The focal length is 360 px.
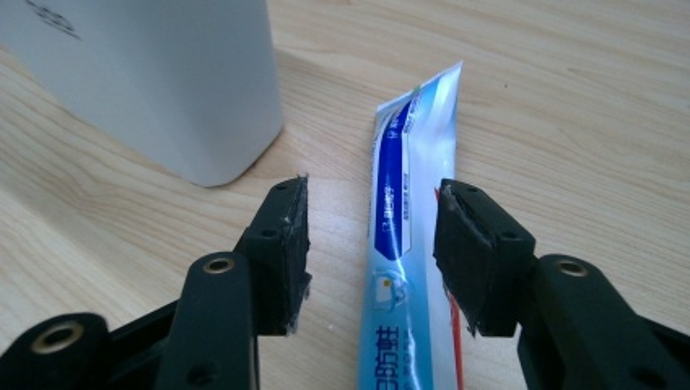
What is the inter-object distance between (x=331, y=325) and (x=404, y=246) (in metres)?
0.05

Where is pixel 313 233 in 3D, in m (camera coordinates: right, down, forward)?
(-0.016, 0.019, 0.179)

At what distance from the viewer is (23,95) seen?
0.23 m

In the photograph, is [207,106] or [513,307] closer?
[513,307]

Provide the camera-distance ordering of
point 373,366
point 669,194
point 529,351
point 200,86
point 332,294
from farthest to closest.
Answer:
point 669,194 → point 332,294 → point 200,86 → point 373,366 → point 529,351

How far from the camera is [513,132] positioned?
215 millimetres

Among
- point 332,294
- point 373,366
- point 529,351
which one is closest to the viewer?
point 529,351

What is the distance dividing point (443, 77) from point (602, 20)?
196 millimetres

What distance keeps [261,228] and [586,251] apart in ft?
0.56

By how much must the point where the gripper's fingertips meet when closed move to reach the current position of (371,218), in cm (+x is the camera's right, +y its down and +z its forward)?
(0.2, 0.3, 3.3)

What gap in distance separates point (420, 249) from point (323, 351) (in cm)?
6.1

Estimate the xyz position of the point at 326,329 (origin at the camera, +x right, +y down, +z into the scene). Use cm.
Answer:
(-0.8, 5.9, 15.5)

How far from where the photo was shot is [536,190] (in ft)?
0.64

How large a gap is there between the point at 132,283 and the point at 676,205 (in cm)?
28.1

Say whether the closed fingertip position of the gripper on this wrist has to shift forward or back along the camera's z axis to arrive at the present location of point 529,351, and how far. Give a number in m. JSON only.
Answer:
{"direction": "back", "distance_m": 0.044}

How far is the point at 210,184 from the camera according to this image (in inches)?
7.29

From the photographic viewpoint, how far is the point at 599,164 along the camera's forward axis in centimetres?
20.3

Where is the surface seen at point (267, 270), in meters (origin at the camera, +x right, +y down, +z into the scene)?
(-0.016, 0.016, 0.075)

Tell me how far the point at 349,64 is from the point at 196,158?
13.2cm

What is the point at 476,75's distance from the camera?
0.794ft

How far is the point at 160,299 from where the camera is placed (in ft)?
0.53

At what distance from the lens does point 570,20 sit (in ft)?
0.91

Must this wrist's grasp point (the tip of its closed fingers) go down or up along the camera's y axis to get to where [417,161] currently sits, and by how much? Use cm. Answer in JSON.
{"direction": "up", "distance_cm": 2.2}

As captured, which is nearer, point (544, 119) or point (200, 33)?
point (200, 33)

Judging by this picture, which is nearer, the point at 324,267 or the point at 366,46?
the point at 324,267

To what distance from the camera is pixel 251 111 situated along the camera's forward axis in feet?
0.57

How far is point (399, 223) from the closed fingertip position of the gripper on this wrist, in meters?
0.03
